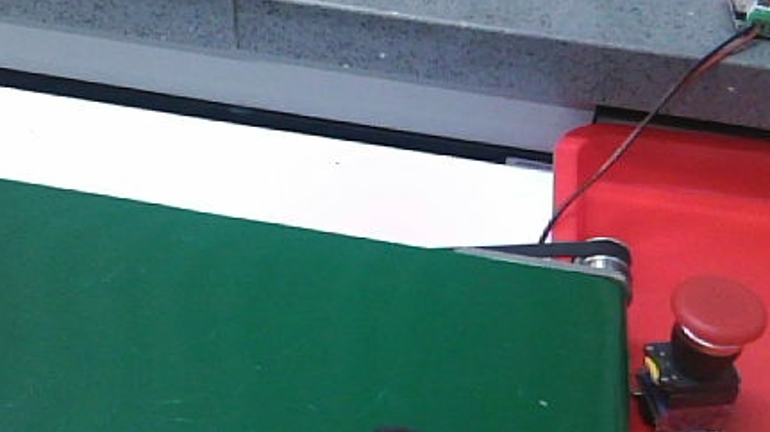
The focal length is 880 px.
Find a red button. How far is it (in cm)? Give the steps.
Position in the image: (717, 309)
Opposite edges: (674, 311), (765, 311)
Size in the image = 765 - 674 = 91 px
Real size ~ 3.7 cm
Distance from the camera = focal length * real size / size in the image = 880 * 3.7 / 91 = 35.8 cm
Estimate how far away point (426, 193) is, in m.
0.54
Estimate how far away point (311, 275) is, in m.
0.38
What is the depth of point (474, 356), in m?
0.35
